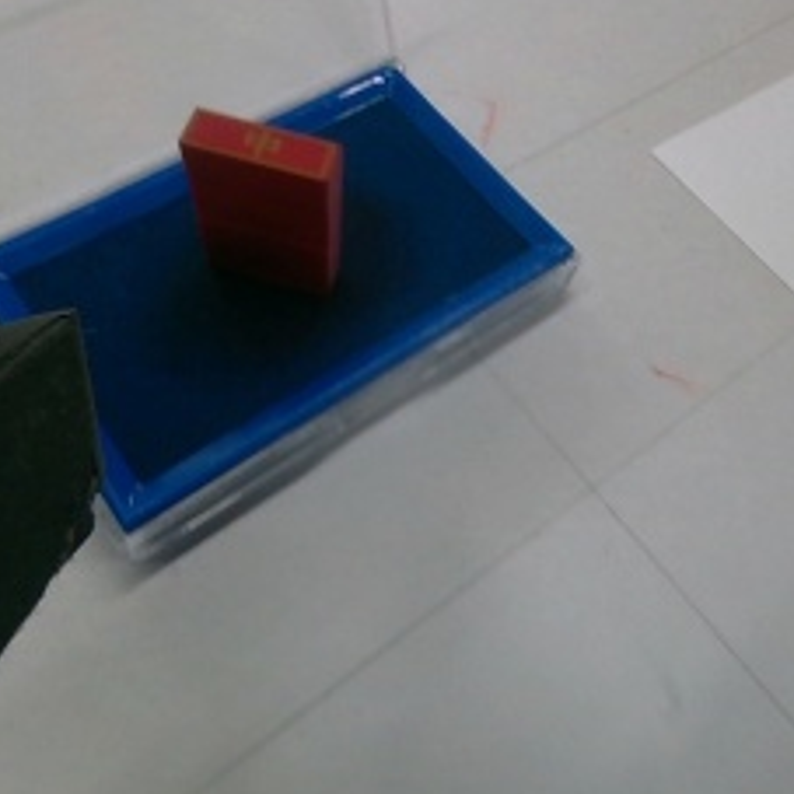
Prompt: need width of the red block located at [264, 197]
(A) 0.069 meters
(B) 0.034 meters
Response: (B)

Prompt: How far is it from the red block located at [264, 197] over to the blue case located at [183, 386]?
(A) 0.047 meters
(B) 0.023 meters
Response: (A)

